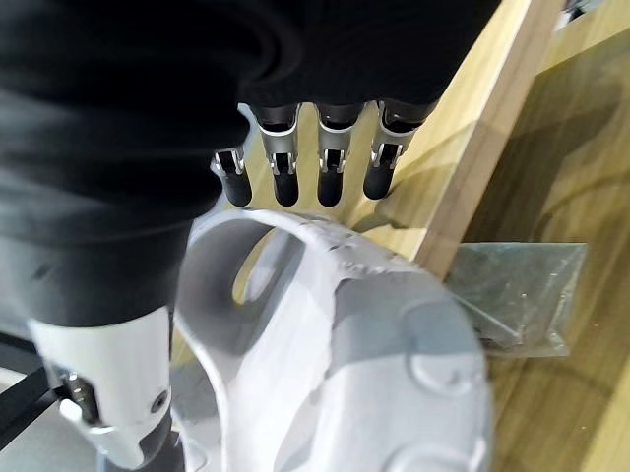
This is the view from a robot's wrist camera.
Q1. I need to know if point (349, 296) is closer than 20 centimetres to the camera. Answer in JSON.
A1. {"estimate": true}

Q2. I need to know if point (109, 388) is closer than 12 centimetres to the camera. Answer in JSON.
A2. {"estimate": true}

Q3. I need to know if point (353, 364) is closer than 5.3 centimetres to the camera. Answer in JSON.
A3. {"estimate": false}

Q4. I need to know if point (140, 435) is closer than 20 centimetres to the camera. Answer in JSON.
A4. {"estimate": true}

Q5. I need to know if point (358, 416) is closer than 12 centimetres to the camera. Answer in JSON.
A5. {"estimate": true}

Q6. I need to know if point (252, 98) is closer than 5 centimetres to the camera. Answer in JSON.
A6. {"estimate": false}

